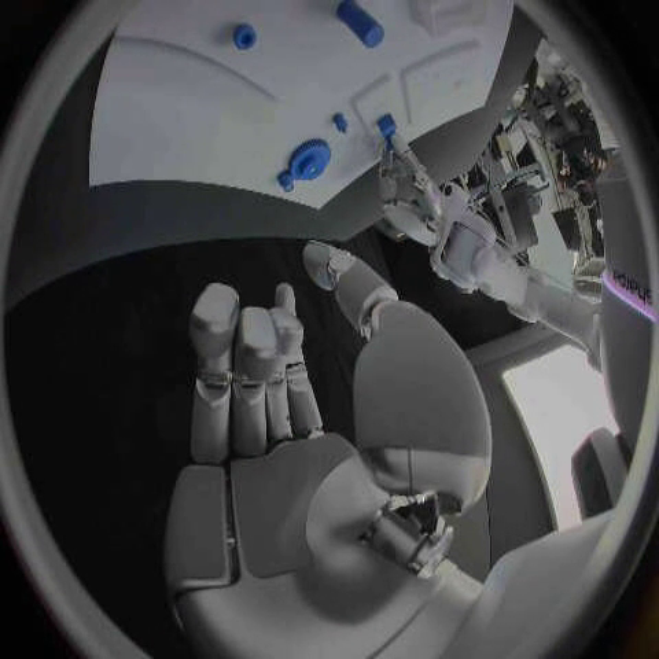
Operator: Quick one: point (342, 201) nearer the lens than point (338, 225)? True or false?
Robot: True.
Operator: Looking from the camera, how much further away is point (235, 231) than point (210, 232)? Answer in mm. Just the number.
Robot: 44
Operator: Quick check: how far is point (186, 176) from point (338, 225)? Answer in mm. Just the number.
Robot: 524
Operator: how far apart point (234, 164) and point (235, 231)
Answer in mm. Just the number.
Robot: 153
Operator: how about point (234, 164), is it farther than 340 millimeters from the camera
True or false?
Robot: False.
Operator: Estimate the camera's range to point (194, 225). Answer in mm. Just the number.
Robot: 224
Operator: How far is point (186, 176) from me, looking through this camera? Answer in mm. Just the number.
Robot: 143
